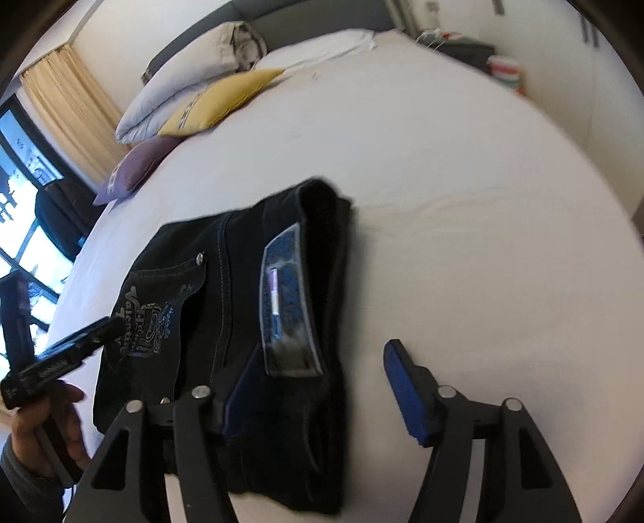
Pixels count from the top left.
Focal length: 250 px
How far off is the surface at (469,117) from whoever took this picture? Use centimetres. 23.3 centimetres
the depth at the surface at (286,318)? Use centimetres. 12.5 centimetres
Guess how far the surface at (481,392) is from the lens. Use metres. 0.102 metres
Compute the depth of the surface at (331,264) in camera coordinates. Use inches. 5.8 inches
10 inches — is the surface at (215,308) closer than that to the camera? Yes
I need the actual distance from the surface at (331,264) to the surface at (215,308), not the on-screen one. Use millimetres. 96 millimetres
